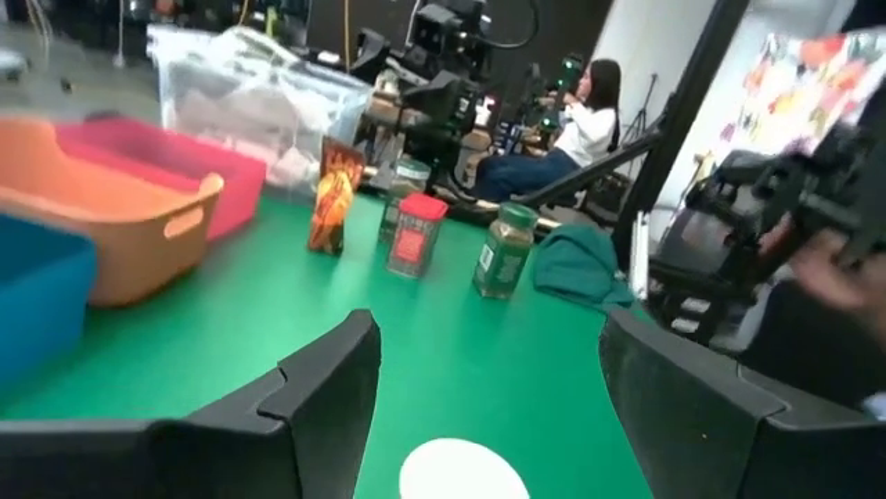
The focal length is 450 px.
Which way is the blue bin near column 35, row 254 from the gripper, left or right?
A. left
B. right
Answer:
A
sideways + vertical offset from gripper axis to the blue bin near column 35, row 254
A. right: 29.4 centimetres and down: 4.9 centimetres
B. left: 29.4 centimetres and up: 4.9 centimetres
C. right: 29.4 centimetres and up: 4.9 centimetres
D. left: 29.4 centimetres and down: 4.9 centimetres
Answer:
D
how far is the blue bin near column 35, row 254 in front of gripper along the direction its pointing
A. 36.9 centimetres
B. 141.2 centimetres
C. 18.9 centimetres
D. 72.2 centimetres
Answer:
C
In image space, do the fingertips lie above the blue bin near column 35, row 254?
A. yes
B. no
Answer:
B
